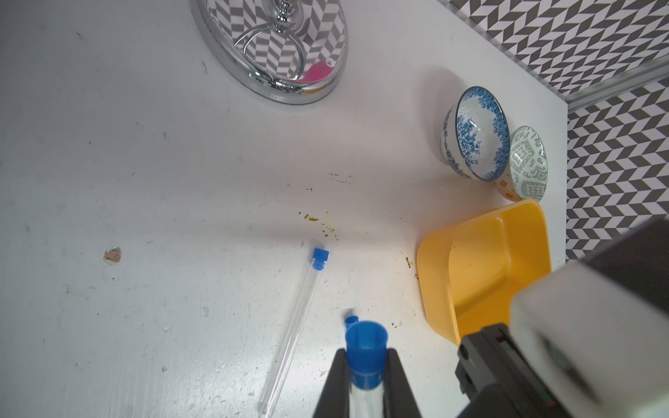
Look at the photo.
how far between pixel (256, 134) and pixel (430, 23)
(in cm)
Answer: 33.9 cm
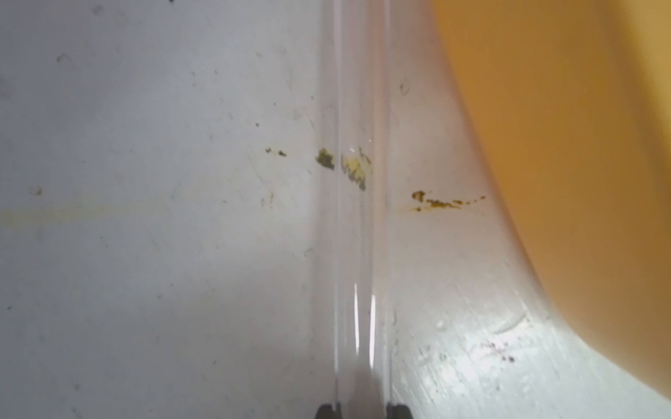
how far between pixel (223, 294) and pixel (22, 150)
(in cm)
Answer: 6.1 cm
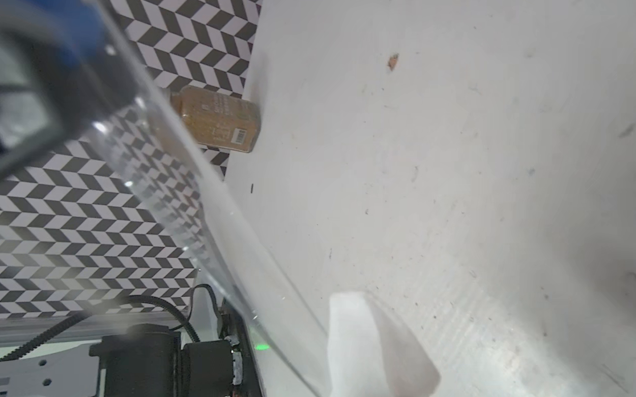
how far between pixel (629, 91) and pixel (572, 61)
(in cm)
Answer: 2.4 cm
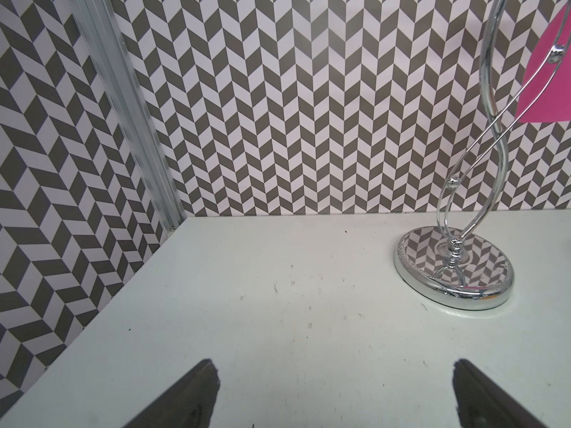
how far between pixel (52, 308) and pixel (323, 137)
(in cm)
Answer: 41.5 cm
